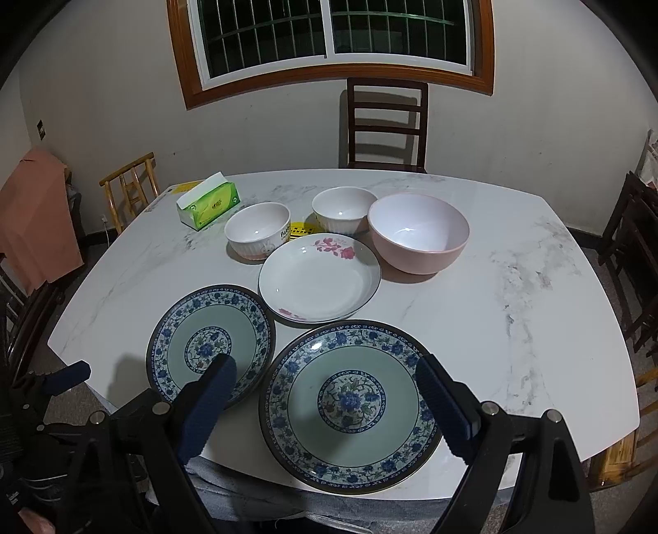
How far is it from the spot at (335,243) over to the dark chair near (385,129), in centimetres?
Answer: 82.5 cm.
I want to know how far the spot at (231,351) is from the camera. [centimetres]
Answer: 30.2 cm.
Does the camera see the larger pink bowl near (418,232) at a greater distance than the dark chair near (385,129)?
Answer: No.
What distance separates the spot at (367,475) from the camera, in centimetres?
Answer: 18.7 cm.
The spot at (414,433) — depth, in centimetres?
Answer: 21.3 cm.
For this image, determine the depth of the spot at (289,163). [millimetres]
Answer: 1204 mm.
